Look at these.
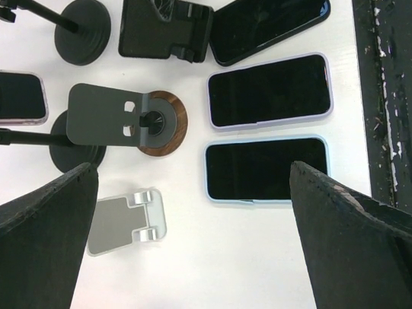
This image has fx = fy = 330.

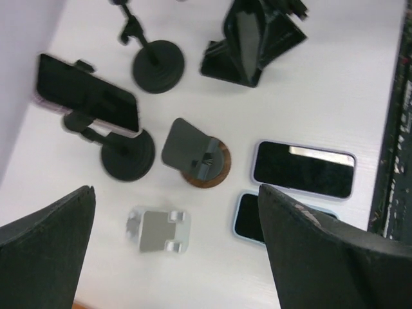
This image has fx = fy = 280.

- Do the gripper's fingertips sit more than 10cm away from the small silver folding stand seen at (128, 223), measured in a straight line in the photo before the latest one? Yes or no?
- yes
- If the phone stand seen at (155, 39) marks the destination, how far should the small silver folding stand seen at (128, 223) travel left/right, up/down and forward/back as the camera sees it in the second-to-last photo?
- 4.0cm right, 22.7cm up and 4.4cm back
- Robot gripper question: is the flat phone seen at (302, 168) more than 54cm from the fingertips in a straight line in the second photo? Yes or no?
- no
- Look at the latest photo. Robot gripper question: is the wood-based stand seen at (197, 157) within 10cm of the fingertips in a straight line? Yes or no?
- no
